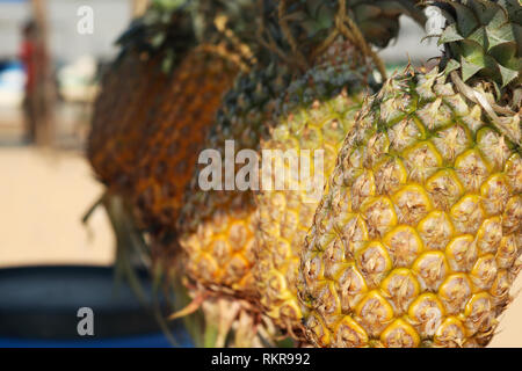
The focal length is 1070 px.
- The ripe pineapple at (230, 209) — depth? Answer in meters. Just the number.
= 0.76
